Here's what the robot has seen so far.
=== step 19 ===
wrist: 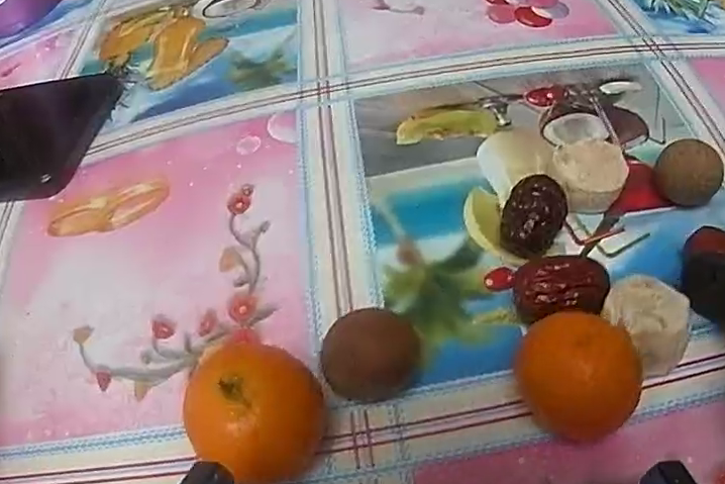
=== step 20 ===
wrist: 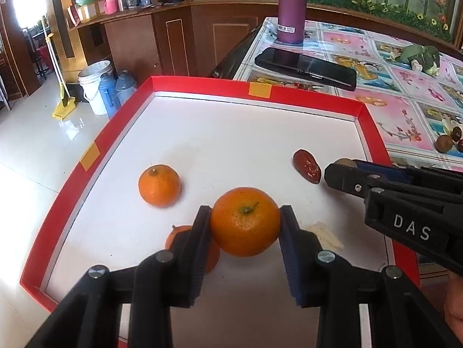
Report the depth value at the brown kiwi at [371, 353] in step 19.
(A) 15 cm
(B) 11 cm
(A) 15 cm
